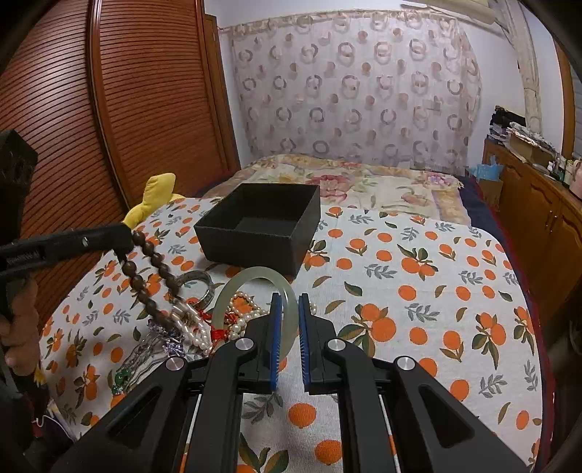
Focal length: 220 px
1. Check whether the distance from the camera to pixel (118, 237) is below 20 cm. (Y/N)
Y.
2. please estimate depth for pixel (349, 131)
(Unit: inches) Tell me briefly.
Relative to the camera, pixel (349, 131) sits at a depth of 70.4 in.
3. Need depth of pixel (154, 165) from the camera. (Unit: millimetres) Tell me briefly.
The estimated depth of pixel (154, 165) from the camera is 835 mm.
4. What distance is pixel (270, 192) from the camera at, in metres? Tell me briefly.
The camera sees pixel (270, 192) at a depth of 0.334 m.
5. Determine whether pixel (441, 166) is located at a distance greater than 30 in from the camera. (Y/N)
Y.
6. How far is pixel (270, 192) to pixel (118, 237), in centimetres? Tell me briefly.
The straight-line distance between pixel (270, 192) and pixel (118, 237) is 23.6 cm.
